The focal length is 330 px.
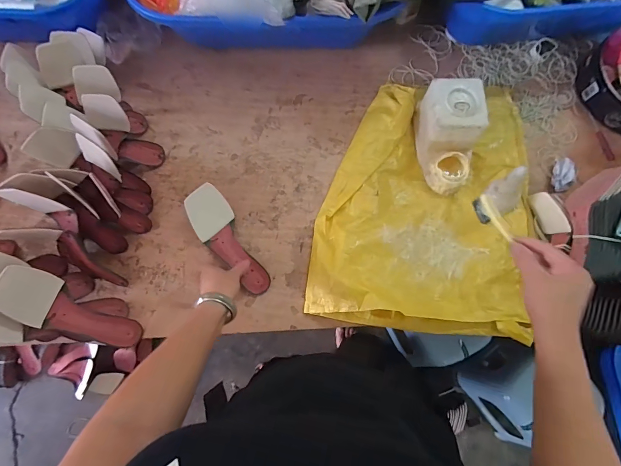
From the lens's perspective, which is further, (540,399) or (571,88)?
(571,88)

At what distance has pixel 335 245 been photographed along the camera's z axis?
640 millimetres

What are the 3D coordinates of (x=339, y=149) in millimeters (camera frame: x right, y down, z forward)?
(66, -194, 757)

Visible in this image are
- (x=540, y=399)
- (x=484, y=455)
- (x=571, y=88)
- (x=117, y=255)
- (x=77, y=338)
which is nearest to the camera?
(x=540, y=399)

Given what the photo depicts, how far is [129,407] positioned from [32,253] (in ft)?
1.750

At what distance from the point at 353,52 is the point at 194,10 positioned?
0.380m

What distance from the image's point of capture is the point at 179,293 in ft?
2.227

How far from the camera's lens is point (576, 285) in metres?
0.375

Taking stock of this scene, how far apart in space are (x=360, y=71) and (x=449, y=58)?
227 mm

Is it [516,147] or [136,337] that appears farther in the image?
[516,147]

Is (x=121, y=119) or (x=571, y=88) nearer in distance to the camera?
(x=121, y=119)

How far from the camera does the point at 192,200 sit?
0.648 metres

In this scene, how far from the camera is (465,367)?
4.073 ft

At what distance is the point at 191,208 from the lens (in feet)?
2.143

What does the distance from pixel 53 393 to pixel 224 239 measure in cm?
117.5

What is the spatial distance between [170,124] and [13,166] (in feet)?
1.195

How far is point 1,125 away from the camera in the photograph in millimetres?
769

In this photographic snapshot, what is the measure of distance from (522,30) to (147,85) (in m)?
0.920

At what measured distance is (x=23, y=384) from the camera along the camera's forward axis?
4.139 feet

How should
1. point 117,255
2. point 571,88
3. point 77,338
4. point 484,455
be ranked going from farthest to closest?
point 484,455 > point 571,88 > point 117,255 > point 77,338

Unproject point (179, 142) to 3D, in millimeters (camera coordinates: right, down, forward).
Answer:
(-303, -210, 757)

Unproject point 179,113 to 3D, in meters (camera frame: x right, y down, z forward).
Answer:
(-0.311, -0.284, 0.781)

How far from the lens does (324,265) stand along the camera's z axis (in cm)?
64.1
